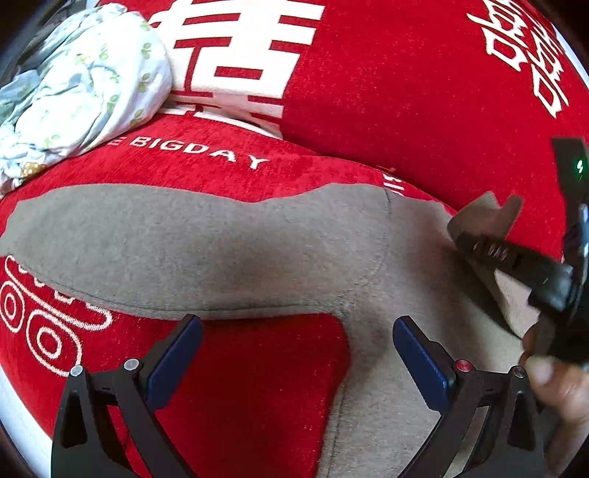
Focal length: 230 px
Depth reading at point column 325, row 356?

13.2 centimeters

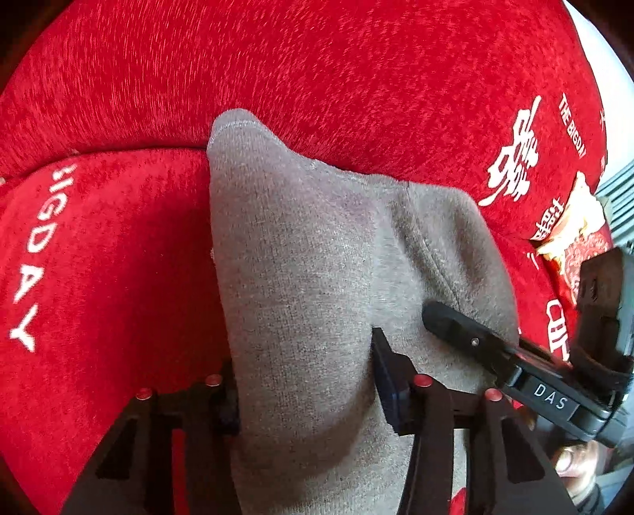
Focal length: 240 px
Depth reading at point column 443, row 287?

15.0 centimeters

